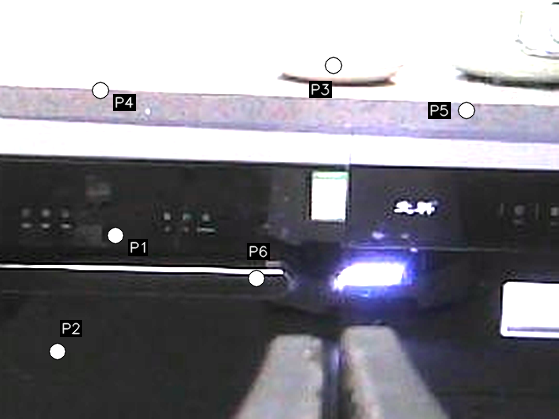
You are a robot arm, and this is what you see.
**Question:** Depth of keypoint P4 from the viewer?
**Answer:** ~1.24 meters.

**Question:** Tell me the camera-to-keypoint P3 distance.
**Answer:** ~1.44 meters.

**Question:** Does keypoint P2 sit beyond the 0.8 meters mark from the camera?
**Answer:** Yes.

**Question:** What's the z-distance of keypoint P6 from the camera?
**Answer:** ~1.29 meters.

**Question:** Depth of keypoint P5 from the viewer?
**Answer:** ~1.25 meters.

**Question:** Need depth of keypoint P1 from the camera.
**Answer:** ~1.30 meters.

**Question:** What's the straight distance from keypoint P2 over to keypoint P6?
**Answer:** ~0.27 meters.

